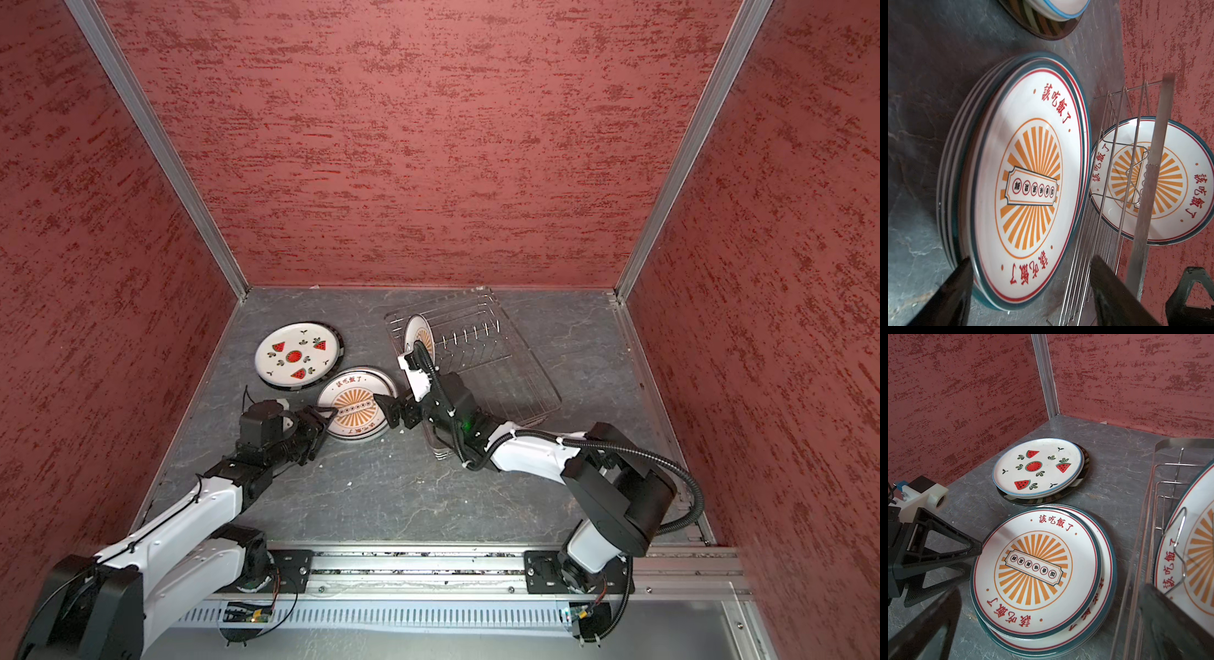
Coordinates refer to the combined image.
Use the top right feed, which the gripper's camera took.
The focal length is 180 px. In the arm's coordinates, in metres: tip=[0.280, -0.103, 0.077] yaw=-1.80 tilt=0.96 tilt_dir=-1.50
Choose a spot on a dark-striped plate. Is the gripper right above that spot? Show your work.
Dark-striped plate: pixel (1044, 28)
Going straight down, the gripper lands at: (988, 244)
Error right in the picture ≈ 0.076 m
Error up in the picture ≈ 0.137 m
Picture right, in the arm's axes = (cos(yaw), sin(yaw)) = (cos(-1.80), sin(-1.80)) = (-0.227, -0.974)
Picture up, in the arm's axes = (-sin(yaw), cos(yaw)) = (0.974, -0.227)
Move = error right × picture right + error up × picture up = 0.076 × (-0.227, -0.974) + 0.137 × (0.974, -0.227) = (0.116, -0.105) m
New position = tip + move = (0.280, -0.103) + (0.116, -0.105) = (0.396, -0.208) m
Distance to move = √(0.116² + (-0.105)²) = 0.156 m
Lined up (within 0.02 m)? 0.156 ≥ 0.02, so no
